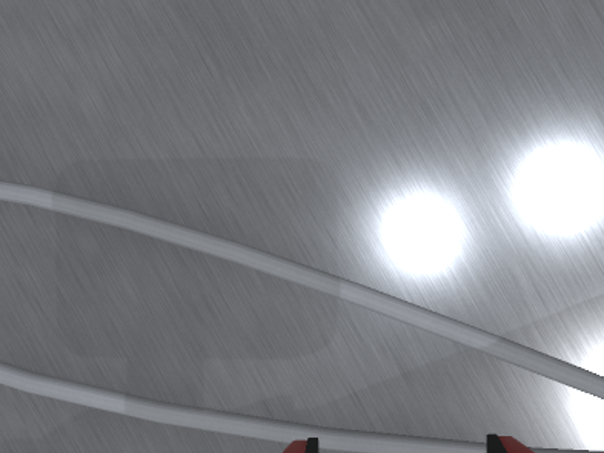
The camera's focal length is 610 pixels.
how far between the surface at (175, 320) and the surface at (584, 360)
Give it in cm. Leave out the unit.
11.3
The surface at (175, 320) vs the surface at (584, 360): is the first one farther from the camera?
Yes
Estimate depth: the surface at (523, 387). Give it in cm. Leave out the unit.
15.8
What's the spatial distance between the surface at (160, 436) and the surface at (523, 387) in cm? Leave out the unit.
10.4
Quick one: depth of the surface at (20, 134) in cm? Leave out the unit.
18.7
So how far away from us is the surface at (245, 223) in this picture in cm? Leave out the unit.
17.3
